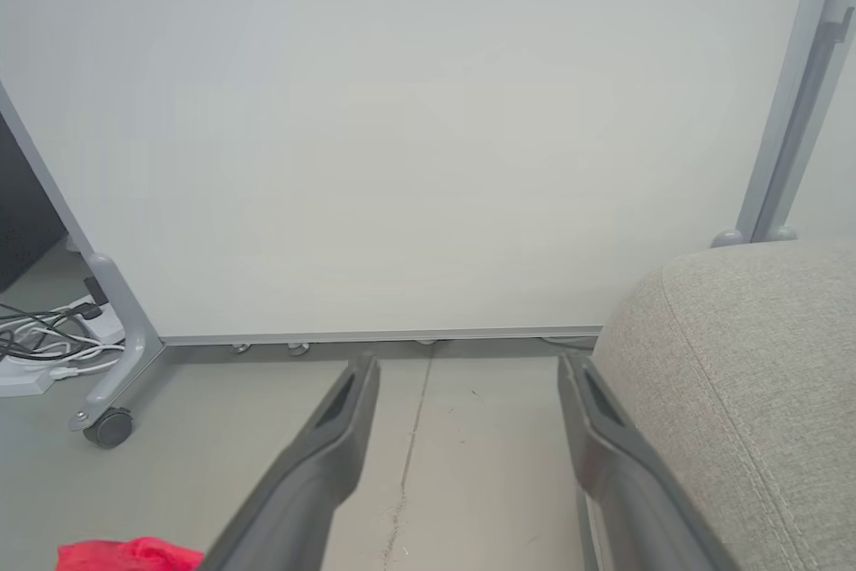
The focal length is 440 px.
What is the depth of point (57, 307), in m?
1.066
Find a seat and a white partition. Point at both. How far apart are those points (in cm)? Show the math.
Seat: pixel (786, 371), depth ≈ 23.7 cm
White partition: pixel (427, 147), depth ≈ 56.6 cm
Difference in the image plane ≈ 33.8 cm
Depth difference = 56.6 - 23.7 = 32.9 cm
Straight-line distance = √(difference in the image plane² + depth difference²) = √(33.8² + 32.9²) = 47.2 cm
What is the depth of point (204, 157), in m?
0.581
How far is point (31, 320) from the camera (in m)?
1.006
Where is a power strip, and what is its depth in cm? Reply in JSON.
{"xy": [4, 371], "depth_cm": 82.5}
